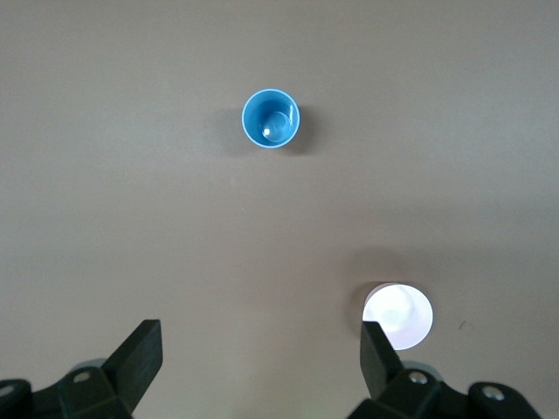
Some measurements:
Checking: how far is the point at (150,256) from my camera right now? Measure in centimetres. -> 63.4 cm
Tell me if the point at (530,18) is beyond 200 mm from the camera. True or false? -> true
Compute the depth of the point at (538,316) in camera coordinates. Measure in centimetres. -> 61.3 cm
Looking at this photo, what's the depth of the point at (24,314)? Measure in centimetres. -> 66.5 cm
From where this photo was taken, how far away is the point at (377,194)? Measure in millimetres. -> 596 mm
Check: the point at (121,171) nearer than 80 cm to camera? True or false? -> true
